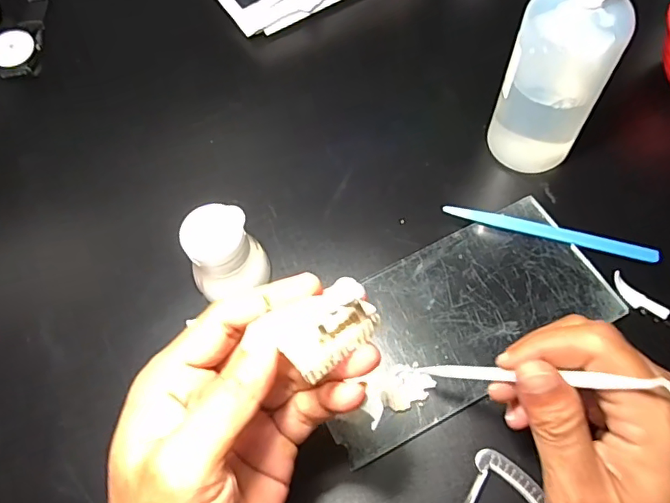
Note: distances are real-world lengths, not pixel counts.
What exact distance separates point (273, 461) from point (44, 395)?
0.174m

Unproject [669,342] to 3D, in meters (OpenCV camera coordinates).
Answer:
(0.207, 0.056, 0.320)

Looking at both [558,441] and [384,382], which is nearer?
[558,441]

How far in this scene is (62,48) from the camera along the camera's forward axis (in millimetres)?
472

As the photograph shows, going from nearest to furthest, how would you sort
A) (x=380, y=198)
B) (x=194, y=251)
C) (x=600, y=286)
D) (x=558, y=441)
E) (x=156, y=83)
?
(x=558, y=441)
(x=194, y=251)
(x=600, y=286)
(x=380, y=198)
(x=156, y=83)

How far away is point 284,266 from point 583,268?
7.90 inches

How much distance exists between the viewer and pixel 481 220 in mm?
361

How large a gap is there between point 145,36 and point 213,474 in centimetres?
43.2

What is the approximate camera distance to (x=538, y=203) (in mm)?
365

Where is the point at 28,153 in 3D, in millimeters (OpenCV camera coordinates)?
(-254, -82, 428)

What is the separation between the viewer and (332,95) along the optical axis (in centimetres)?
43.8

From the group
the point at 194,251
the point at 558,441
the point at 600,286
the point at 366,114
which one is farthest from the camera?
the point at 366,114

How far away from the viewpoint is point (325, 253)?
0.364 meters

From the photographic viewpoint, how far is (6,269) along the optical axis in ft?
1.260

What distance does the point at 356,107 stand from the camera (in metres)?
0.425

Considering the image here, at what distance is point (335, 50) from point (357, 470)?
350 millimetres

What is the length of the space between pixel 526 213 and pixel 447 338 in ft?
0.357

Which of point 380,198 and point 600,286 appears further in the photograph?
point 380,198

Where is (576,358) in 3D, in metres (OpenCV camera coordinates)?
(0.103, 0.046, 0.220)

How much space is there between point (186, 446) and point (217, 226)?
0.482 ft

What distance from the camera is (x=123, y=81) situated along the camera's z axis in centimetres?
46.4

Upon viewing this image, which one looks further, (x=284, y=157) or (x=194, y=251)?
(x=284, y=157)

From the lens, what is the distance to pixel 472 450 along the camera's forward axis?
29.9 centimetres
